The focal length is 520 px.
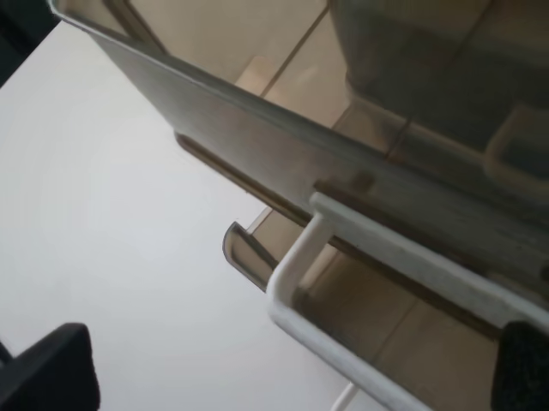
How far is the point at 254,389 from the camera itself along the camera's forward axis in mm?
85

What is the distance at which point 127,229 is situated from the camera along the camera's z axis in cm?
46.9

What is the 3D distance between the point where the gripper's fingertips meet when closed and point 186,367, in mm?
307

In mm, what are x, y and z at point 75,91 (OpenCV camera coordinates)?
(-211, -121, 554)

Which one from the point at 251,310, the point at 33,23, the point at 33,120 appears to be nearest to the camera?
the point at 251,310

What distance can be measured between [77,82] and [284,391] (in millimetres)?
389

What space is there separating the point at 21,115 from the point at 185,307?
0.306 m

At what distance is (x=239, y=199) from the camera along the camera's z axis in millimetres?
441

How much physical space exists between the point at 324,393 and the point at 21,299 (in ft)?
0.964

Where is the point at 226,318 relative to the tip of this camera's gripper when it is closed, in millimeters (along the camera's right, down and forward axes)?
(-41, 58, 287)

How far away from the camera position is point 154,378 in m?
0.408

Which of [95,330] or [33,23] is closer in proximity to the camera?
[95,330]

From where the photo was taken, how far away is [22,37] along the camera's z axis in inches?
45.35

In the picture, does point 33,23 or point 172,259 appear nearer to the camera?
point 172,259

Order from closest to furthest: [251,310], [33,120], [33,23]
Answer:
1. [251,310]
2. [33,120]
3. [33,23]

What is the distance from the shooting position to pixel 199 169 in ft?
1.529

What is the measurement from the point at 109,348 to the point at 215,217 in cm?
13.7

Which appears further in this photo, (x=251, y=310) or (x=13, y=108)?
(x=13, y=108)

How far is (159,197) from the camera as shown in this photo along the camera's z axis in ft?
1.543

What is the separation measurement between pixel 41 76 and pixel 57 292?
0.256 m

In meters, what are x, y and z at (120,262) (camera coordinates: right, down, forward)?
(-0.136, 0.049, 0.459)

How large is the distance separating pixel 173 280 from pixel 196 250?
31mm

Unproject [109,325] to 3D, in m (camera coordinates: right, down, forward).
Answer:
(-0.139, 0.100, 0.438)

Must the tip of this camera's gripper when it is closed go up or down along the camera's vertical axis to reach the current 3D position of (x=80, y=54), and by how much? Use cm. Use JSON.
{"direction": "up", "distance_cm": 19.6}

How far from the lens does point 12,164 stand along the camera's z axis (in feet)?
1.781

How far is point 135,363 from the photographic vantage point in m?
0.418
